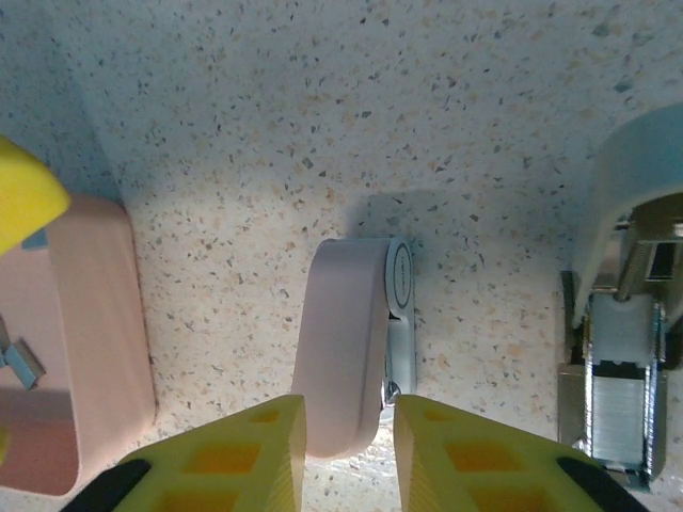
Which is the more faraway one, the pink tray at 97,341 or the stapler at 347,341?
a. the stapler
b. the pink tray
b
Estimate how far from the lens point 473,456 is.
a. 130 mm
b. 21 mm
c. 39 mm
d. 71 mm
d
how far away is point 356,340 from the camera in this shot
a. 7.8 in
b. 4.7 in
b
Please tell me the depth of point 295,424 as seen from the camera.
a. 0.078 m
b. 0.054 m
a
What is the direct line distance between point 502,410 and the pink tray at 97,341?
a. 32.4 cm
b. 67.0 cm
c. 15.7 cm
c
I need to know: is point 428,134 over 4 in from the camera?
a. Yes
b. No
a
